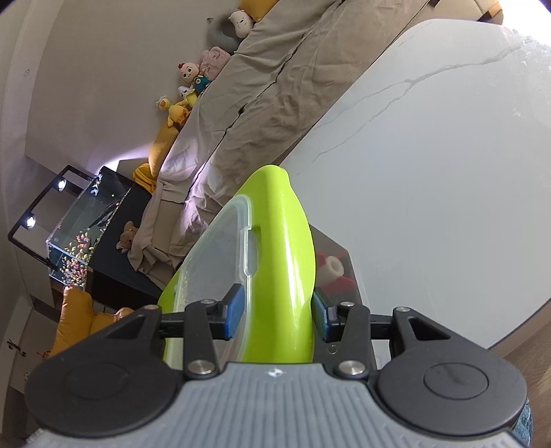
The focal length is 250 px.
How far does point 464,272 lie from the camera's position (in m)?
0.18

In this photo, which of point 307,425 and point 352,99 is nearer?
point 307,425

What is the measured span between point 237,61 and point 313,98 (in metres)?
0.72

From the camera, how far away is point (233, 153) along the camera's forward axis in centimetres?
106.7

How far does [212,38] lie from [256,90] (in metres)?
0.50

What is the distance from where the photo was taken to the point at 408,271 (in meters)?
0.23

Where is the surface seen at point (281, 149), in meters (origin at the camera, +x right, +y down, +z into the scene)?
(0.024, -0.330, 1.001)

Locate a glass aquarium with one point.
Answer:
(79, 221)

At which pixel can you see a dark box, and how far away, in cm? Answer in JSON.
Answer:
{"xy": [347, 262], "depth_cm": 30.2}

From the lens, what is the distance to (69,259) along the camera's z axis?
1223 millimetres

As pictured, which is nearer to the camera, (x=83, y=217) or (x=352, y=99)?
(x=352, y=99)

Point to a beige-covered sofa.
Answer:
(275,86)

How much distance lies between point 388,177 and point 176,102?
1.71 m

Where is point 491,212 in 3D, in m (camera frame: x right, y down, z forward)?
(0.196, -0.017, 0.171)

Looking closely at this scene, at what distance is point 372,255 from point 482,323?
0.508 ft

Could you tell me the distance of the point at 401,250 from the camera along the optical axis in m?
0.25

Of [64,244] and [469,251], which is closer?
[469,251]

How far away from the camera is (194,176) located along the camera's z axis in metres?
1.69

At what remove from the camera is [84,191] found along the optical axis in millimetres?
1541

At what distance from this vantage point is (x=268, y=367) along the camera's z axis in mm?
58
